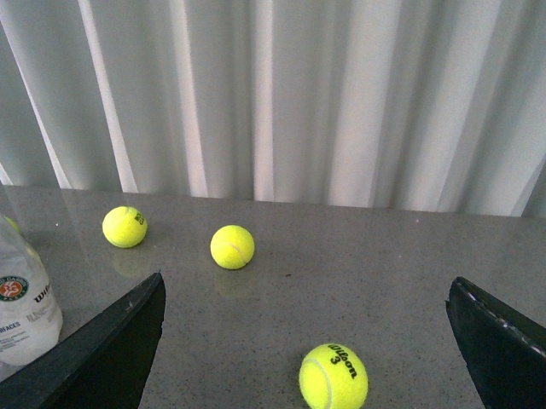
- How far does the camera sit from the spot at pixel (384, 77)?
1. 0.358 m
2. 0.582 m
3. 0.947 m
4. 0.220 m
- 2
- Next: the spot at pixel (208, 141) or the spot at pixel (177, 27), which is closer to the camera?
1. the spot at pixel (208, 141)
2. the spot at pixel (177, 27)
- 2
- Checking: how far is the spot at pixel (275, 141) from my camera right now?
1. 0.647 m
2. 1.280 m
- 1
